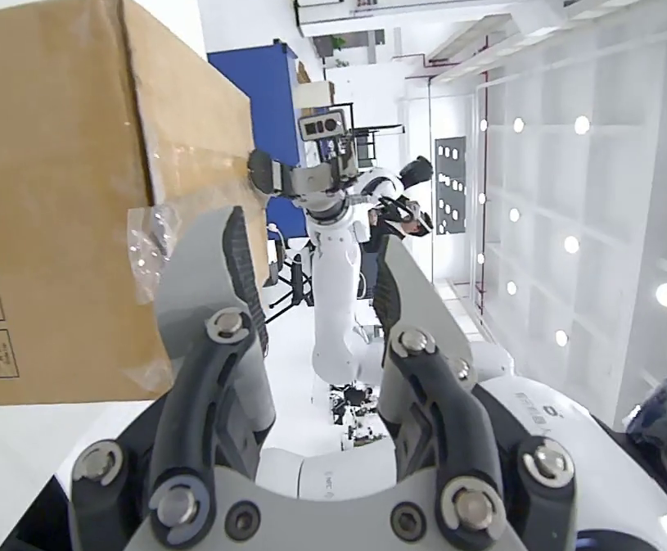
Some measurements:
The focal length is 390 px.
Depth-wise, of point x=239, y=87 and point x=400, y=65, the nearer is point x=239, y=87.
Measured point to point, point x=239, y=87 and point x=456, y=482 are 1.32 m apart.
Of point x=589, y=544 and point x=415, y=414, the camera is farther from point x=589, y=544.
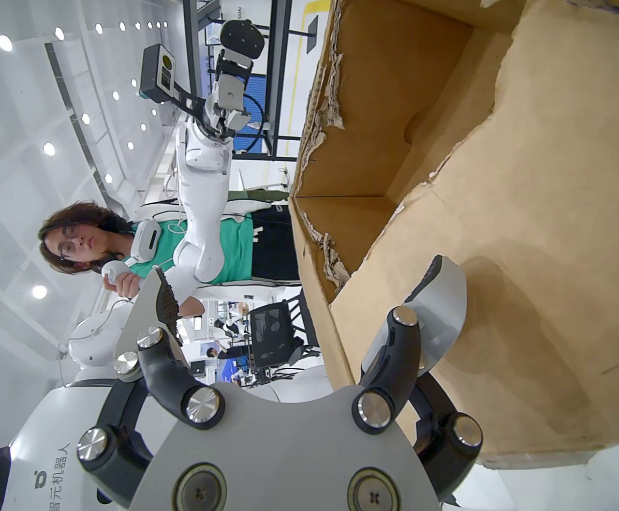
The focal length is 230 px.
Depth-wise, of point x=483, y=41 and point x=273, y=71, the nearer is point x=483, y=41.
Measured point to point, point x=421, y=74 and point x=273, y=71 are 0.96 m apart.
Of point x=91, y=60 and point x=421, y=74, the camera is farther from point x=91, y=60.
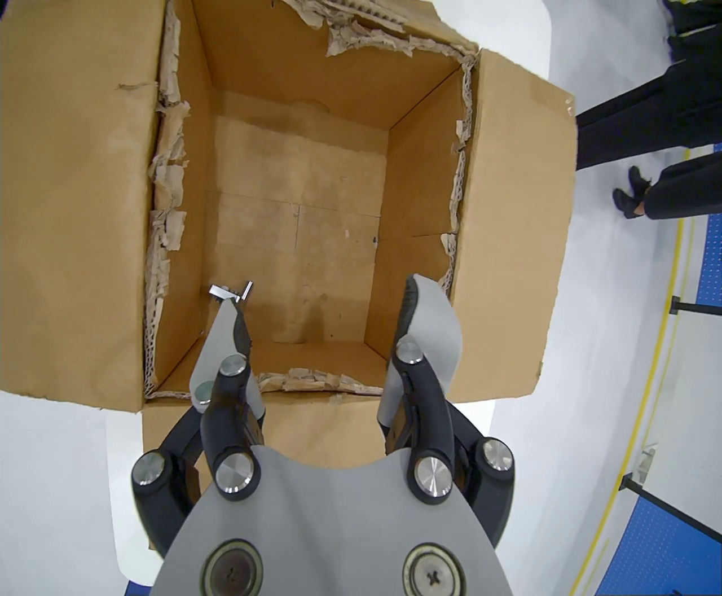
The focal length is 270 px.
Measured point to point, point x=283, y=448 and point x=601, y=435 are 2.47 m apart.
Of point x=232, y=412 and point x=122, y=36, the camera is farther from point x=122, y=36.
